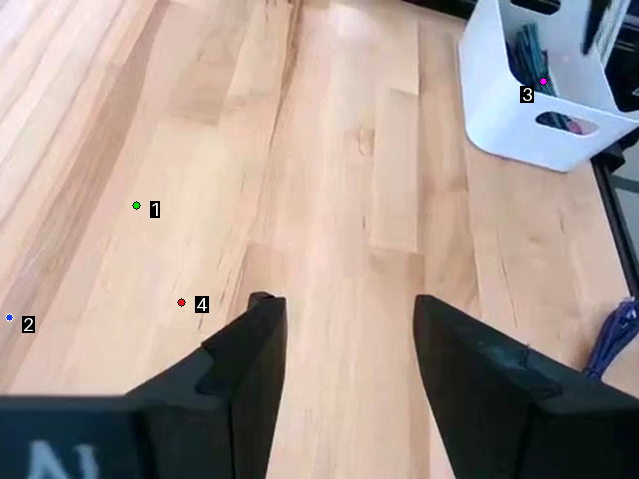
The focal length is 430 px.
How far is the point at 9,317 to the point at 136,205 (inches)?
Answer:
Roughly 4.2 inches.
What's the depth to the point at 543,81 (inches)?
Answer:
Roughly 18.7 inches.
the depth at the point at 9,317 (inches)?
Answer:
Roughly 10.2 inches.
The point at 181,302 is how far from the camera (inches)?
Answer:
Roughly 11.4 inches.
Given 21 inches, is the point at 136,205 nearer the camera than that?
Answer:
Yes.
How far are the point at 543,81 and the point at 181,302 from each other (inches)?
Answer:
Roughly 17.5 inches.
